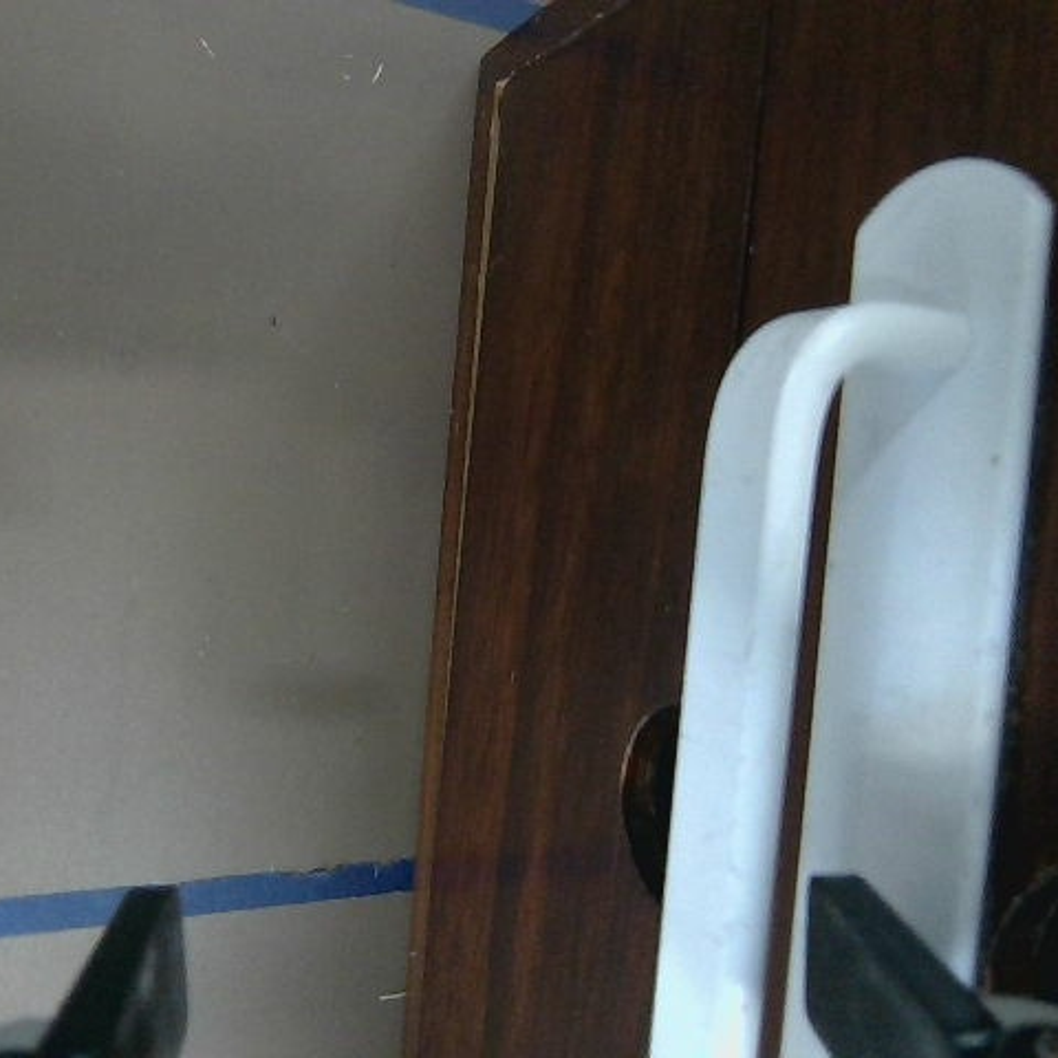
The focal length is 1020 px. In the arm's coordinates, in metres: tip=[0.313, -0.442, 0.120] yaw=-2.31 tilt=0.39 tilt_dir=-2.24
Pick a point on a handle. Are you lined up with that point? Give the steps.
Handle: pixel (759, 660)
Spot straight below the gripper: (279, 717)
Gap right in the image ≈ 0.018 m
Gap up in the image ≈ 0.044 m
Image right, in the arm's axes = (cos(yaw), sin(yaw)) = (cos(-2.31), sin(-2.31)) = (-0.674, -0.739)
Image up, in the arm's axes = (-sin(yaw), cos(yaw)) = (0.739, -0.674)
Move = gap right × image right + gap up × image up = 0.018 × (-0.674, -0.739) + 0.044 × (0.739, -0.674) = (0.020, -0.043) m
Goal = tip + move = (0.313, -0.442) + (0.020, -0.043) = (0.333, -0.485) m
Distance to move = √(0.020² + (-0.043)²) = 0.047 m
Lined up (within 0.02 m)? 0.047 ≥ 0.02, so no
